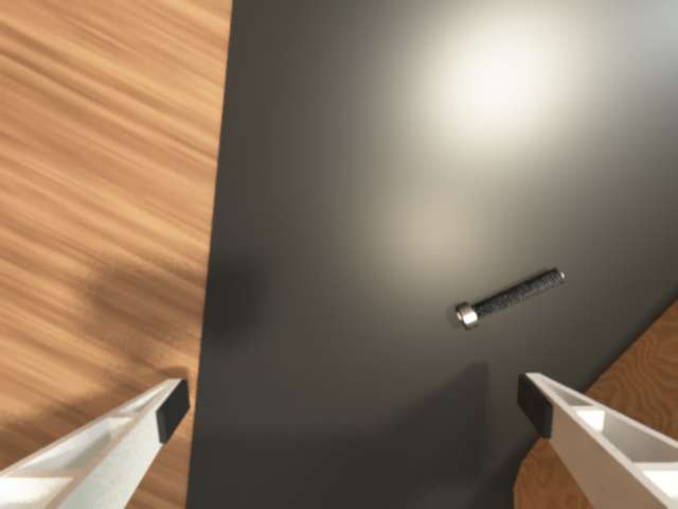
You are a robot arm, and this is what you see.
Question: Estimate how far from the lens the bolt seen at (507,297) is.
Answer: It's 13.4 centimeters away.

Question: Give me the direct distance from the spot at (665,76) to the bolt seen at (507,297).
Answer: That's roughly 8.5 centimeters.

Question: Work out how far the spot at (443,423) is from the camera's viewpoint.
Answer: It's roughly 15.0 centimeters from the lens.

Question: how far away is the spot at (9,155) from the camera in this shot
Answer: About 13.9 centimeters.

Question: camera to the spot at (602,345) distance pls
Answer: Roughly 14.3 centimeters from the viewpoint.

